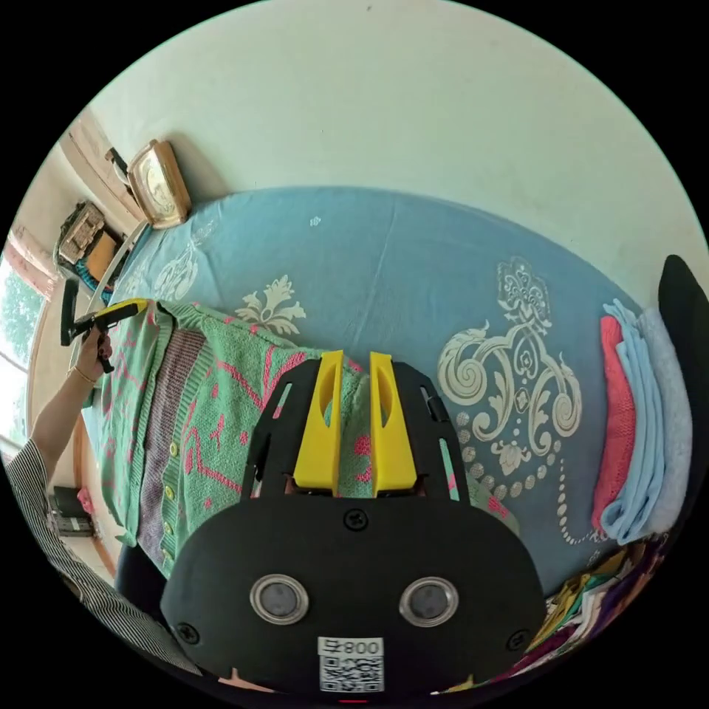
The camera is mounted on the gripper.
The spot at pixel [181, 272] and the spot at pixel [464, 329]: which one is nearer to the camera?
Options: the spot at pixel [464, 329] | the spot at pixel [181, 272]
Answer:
the spot at pixel [464, 329]
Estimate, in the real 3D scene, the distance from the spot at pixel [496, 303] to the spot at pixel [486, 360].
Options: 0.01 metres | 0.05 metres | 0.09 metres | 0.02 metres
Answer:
0.09 metres
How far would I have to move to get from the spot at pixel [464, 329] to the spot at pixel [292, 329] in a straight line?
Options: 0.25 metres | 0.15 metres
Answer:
0.25 metres
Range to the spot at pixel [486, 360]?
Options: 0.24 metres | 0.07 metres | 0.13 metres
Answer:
0.24 metres
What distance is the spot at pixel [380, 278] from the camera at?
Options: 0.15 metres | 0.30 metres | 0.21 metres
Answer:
0.30 metres
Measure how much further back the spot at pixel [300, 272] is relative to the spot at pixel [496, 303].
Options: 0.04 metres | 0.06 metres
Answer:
0.06 metres
